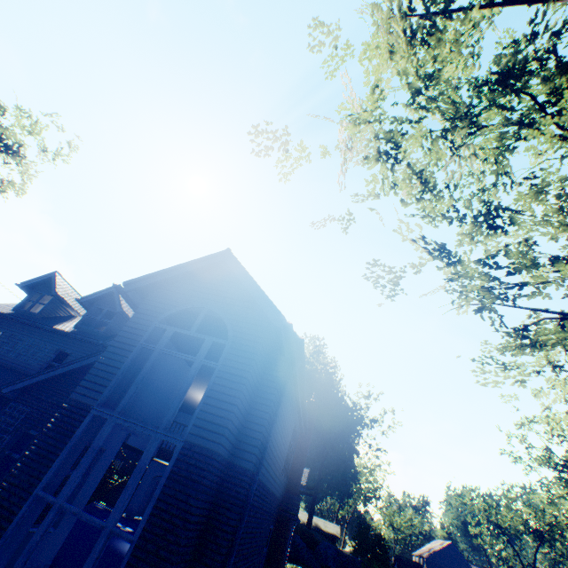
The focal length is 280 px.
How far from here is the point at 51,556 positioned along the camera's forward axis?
25.5 feet

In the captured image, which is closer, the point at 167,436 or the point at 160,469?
the point at 167,436

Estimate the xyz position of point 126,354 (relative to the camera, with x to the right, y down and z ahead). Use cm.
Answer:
(-427, 191, 770)

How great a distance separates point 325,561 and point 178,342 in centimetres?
3738

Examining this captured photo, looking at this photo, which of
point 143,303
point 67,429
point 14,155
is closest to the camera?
point 67,429

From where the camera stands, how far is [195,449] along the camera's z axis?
6.06 metres

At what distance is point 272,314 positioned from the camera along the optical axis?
7.55m

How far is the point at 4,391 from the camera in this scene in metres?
10.6

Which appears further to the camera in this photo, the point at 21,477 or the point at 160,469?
the point at 160,469

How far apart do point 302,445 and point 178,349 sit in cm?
898

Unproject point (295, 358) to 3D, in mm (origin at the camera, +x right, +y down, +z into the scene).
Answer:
(351, 2342, 8977)

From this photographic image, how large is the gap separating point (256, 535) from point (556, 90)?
12.9 meters

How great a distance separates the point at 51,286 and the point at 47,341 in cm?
493

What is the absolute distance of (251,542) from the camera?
841cm

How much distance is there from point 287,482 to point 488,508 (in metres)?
61.7

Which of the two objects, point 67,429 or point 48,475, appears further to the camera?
point 67,429

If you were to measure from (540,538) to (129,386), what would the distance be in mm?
78371

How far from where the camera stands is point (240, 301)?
8.60 metres

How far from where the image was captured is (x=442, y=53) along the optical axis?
12.8ft

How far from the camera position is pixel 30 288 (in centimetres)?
1872

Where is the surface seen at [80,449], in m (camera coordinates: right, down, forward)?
(-5.29, 4.30, 7.38)

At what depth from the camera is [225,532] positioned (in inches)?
237

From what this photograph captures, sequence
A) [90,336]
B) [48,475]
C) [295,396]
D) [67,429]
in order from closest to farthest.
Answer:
[48,475] → [67,429] → [295,396] → [90,336]
